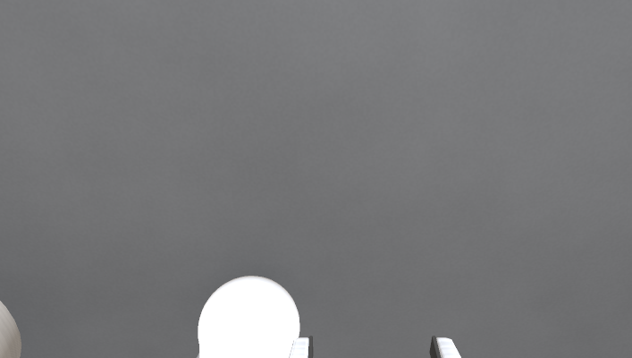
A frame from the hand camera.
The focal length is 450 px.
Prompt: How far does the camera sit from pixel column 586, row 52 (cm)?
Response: 9.6

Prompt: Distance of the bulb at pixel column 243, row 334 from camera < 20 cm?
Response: yes

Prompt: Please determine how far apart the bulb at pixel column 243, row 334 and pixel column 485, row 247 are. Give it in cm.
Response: 6.8

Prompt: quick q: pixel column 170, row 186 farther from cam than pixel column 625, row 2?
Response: yes

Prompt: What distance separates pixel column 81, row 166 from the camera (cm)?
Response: 11.2

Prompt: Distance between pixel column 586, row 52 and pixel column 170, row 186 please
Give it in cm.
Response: 10.2

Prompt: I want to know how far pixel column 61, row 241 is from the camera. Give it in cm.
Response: 12.3

